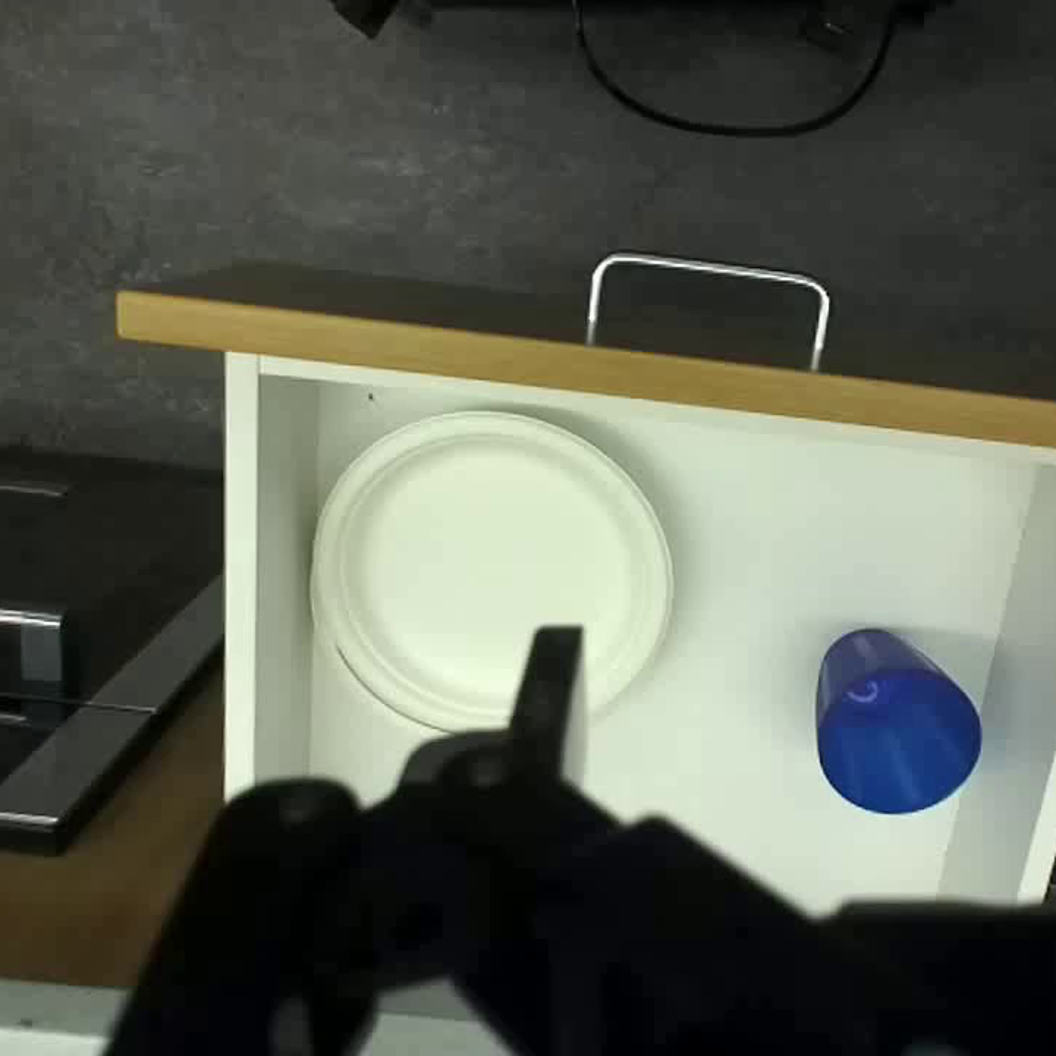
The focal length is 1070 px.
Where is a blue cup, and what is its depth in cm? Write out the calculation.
Pixel: (898, 720)
Opposite edges: (830, 781), (940, 671)
Size in the image = √((940 - 830)² + (781 - 671)²) = 156 px
Physical size ≈ 7.5 cm
Depth = focal length · physical size / size in the image = 1070 · 7.5 / 156 = 51.4 cm
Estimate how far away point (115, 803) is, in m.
0.64
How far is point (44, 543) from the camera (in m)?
0.89
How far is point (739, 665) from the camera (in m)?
0.58
